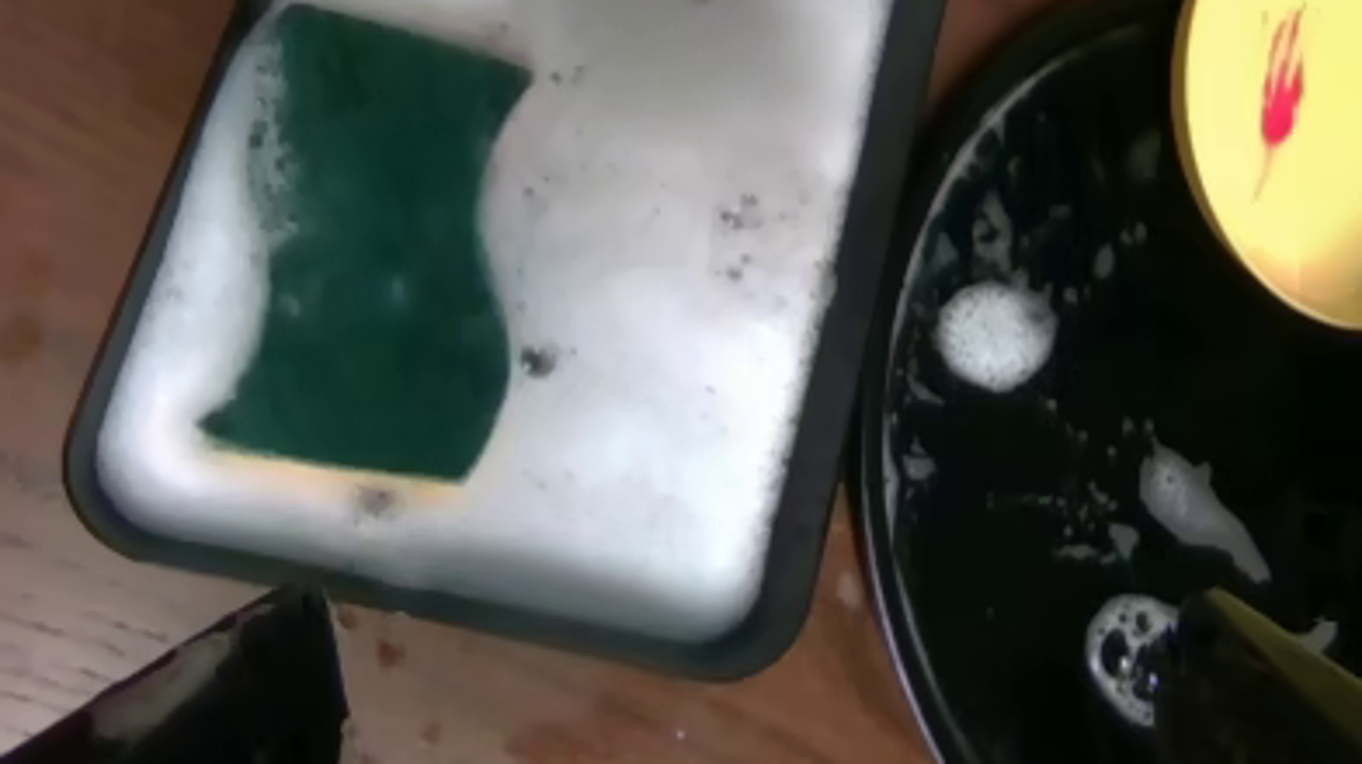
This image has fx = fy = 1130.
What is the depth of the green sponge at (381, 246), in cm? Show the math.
Actual span ≈ 11.2 cm
Edges: (344, 468), (417, 36)
Span in the image = √((417 - 344)² + (468 - 36)²) = 438 px
Depth = focal length · actual span / span in the image = 1130 · 11.2 / 438 = 28.9 cm
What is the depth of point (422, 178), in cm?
29.6
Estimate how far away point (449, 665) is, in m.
0.312
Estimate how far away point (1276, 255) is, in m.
0.419
